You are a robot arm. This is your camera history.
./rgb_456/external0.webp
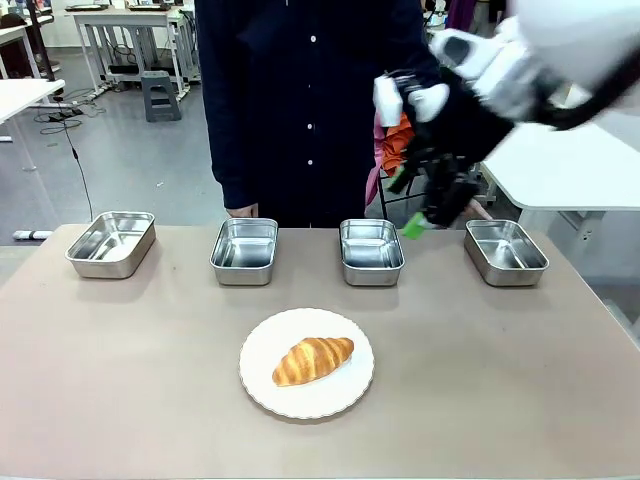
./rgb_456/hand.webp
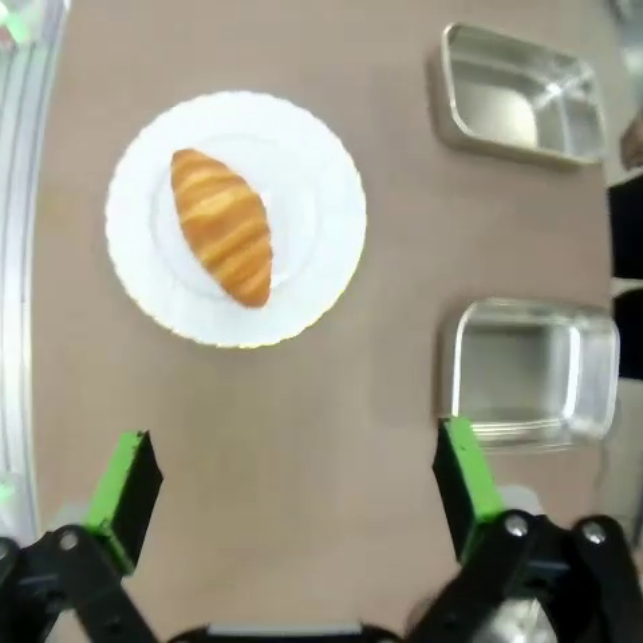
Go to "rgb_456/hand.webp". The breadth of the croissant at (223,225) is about 68mm.
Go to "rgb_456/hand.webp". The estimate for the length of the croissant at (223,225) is 127mm.
